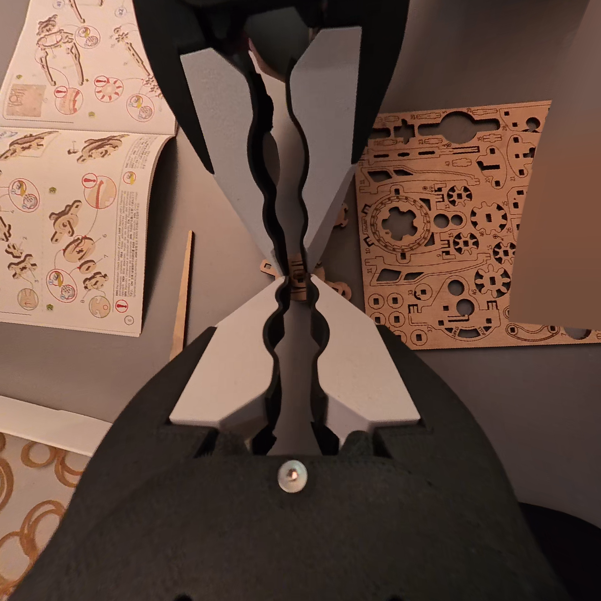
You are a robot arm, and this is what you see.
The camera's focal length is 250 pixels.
Quick one: depth of the spot at x=92, y=279? Roughly is fine.
Approx. 17 cm
In three-dimensional space, how far apart are the spot at x=295, y=305 and the spot at x=89, y=232? Roughly is fine.
Approx. 15 cm
Which lies at the greater depth: the spot at x=192, y=9 or the spot at x=43, y=3?
The spot at x=43, y=3
What distance is there between the spot at x=92, y=279 and the spot at x=379, y=20? Roughly is fine.
Approx. 20 cm
